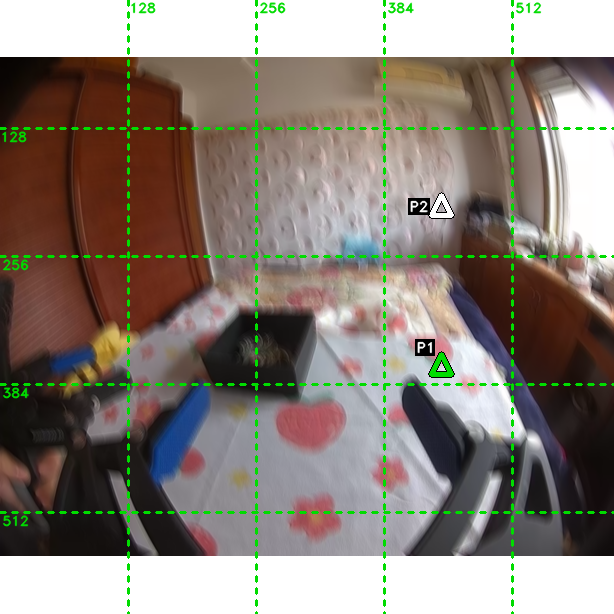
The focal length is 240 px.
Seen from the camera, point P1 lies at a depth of 0.301 meters.
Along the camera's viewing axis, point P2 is 1.653 meters out.
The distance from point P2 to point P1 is 1.969 meters.
